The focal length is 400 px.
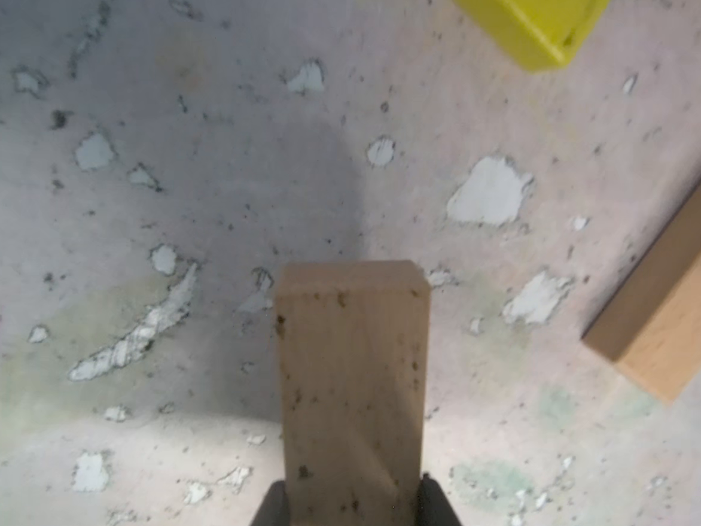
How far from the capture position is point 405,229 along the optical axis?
102 millimetres

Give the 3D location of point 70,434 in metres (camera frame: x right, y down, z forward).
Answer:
(-0.069, 0.039, 0.101)

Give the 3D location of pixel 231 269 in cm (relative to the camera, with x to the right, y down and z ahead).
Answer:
(-2.8, 0.2, 9.7)

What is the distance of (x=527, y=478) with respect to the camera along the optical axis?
0.138m

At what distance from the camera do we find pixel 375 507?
0.276 feet

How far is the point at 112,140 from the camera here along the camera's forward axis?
3.31 inches

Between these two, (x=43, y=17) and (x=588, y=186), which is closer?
(x=43, y=17)

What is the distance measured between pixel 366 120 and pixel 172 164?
0.145ft

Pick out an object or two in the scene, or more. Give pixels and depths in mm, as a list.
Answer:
- plain tan building block (353, 370): 76 mm

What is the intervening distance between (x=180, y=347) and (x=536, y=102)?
10.5 centimetres

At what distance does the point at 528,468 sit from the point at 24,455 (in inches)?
5.77

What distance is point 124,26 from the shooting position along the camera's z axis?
0.078 metres

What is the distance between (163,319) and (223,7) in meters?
0.066

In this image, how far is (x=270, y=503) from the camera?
85mm

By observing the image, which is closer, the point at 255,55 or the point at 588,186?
the point at 255,55

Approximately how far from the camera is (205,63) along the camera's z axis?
83 mm

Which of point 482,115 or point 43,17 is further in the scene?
point 482,115

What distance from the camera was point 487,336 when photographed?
117mm
